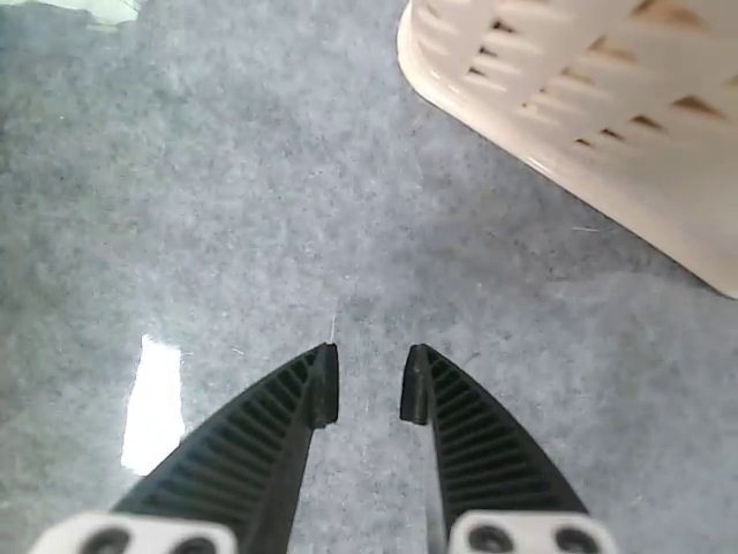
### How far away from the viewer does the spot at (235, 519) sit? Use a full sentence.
As far as I can tell, the spot at (235, 519) is 7.6 centimeters from the camera.

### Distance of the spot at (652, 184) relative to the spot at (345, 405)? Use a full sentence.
The distance separating the spot at (345, 405) and the spot at (652, 184) is roughly 11.0 centimeters.

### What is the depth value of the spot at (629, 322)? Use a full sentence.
In camera coordinates, the spot at (629, 322) has a depth of 16.5 centimeters.

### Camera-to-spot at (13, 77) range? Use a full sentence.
Seen from the camera, the spot at (13, 77) lies at a depth of 16.3 centimeters.

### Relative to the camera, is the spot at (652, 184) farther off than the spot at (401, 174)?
No.

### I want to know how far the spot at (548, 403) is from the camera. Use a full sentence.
The camera depth at the spot at (548, 403) is 16.9 centimeters.

